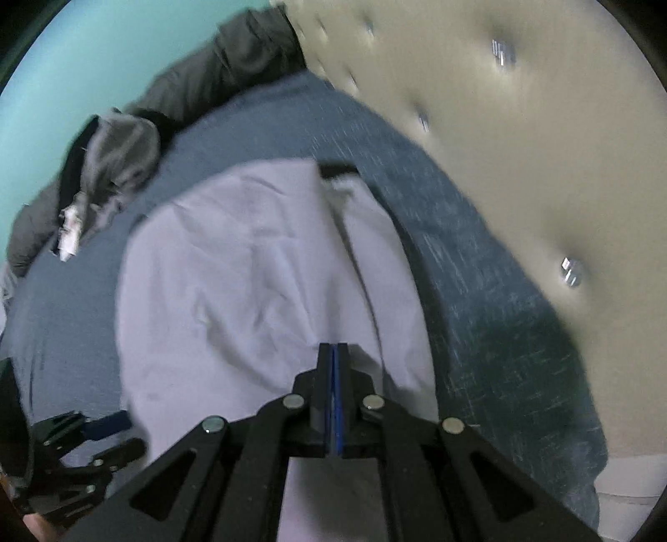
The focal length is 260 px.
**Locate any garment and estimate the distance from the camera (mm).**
(249, 271), 170 millimetres

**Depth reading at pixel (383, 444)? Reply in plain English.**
It's about 63 millimetres away.

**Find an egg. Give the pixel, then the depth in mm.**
I don't see an egg.

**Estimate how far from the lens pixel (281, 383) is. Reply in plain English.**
Roughly 133 millimetres.

